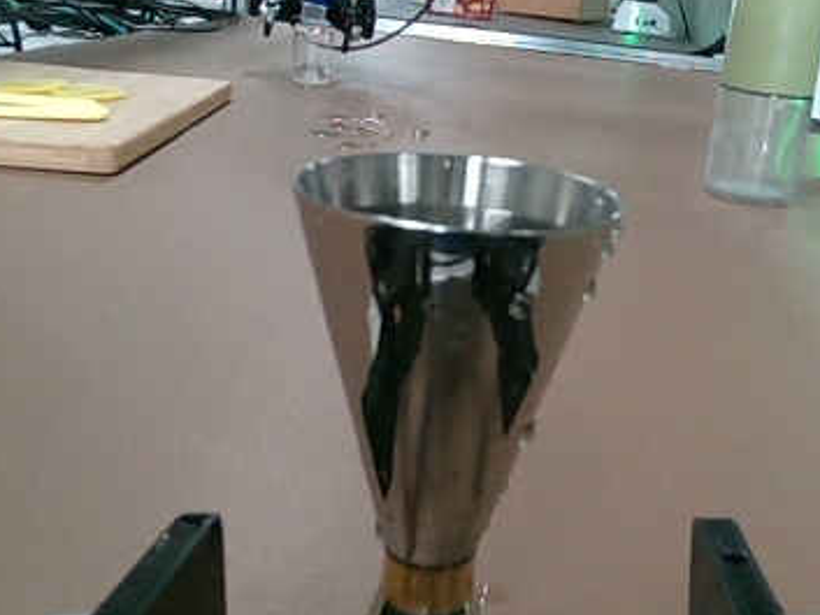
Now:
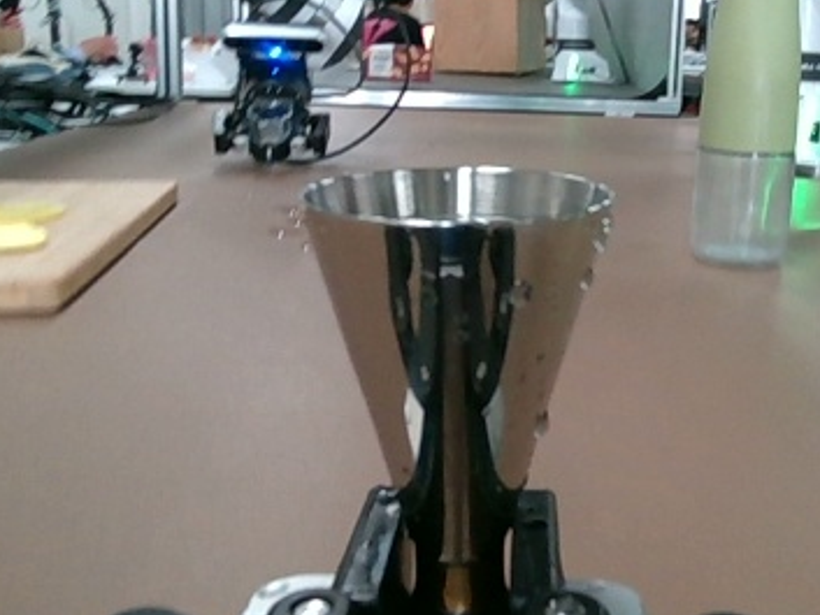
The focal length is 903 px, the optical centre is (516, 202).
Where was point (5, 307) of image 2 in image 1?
[68, 166]
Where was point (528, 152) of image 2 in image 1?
[576, 89]
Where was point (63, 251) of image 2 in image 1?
[122, 126]
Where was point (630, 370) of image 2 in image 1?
[619, 270]
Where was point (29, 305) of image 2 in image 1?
[88, 166]
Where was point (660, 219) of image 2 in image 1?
[684, 157]
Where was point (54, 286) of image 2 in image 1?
[111, 153]
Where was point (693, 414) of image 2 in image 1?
[666, 308]
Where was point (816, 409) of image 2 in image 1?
[781, 317]
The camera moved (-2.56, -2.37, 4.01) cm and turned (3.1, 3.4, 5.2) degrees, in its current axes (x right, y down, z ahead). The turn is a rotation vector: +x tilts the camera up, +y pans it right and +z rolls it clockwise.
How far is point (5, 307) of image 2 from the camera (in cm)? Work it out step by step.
Same point in image 1: (68, 166)
Lens distortion: small
Without the rotation = (68, 166) rotated by (-3.1, -3.4, -5.2) degrees = (0, 259)
Parallax in y = 259 - 307 = -48 px
Pixels from centre = 259 - 202 = 57 px
Depth = (focal length · move down - pixels from centre · move ahead) / parallax = (903 · (-2.37) - 57 · 4.01) / (-48) = (-2140.11 - 228.57) / (-48) = -2368.68 / (-48) = 49.3 cm
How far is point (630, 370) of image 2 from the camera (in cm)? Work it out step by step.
Same point in image 1: (619, 270)
Lens distortion: small
Without the rotation = (619, 270) rotated by (-3.1, -3.4, -5.2) degrees = (573, 312)
Parallax in y = 312 - 370 = -58 px
Pixels from centre = 312 - 202 = 110 px
Depth = (focal length · move down - pixels from centre · move ahead) / parallax = (903 · (-2.37) - 110 · 4.01) / (-58) = (-2140.11 - 441.1) / (-58) = -2581.21 / (-58) = 44.5 cm
